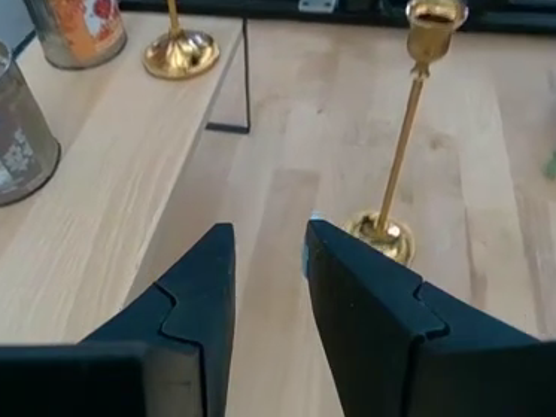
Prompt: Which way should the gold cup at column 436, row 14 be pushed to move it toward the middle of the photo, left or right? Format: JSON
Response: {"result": "left"}

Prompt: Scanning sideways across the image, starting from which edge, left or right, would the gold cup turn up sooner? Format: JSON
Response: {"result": "right"}

